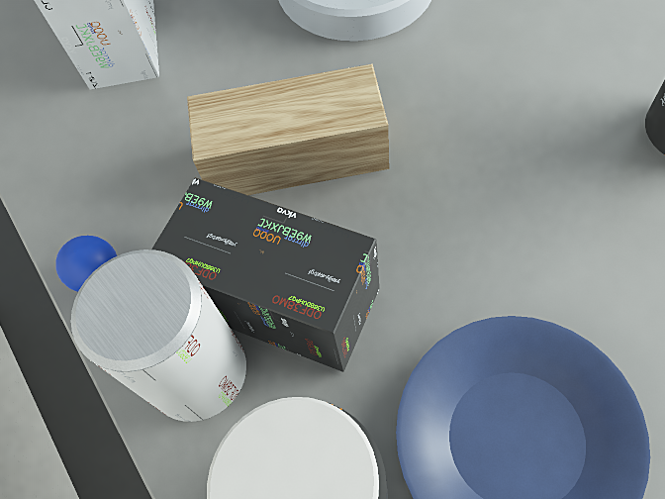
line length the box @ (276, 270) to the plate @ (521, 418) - 179 millimetres.
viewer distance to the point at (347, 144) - 471 millimetres.
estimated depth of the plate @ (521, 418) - 414 millimetres.
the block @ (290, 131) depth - 463 millimetres.
